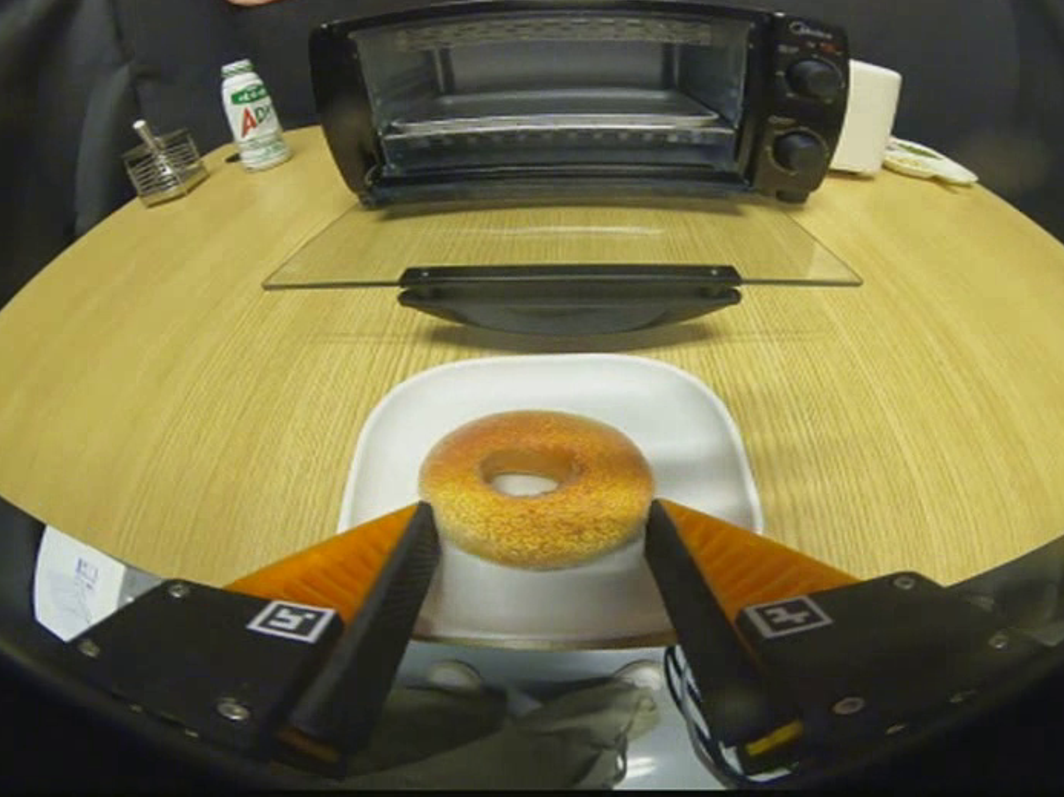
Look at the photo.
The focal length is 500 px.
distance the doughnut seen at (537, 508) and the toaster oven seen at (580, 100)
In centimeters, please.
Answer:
About 39.1cm.
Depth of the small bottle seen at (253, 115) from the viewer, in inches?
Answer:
About 19.1in.
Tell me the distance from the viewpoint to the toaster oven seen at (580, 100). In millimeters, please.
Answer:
About 391mm.
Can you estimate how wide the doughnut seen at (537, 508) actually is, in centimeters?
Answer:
About 7.4cm.
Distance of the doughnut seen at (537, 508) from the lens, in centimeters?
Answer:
About 14.0cm.
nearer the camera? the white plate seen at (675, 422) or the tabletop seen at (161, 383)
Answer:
The white plate.
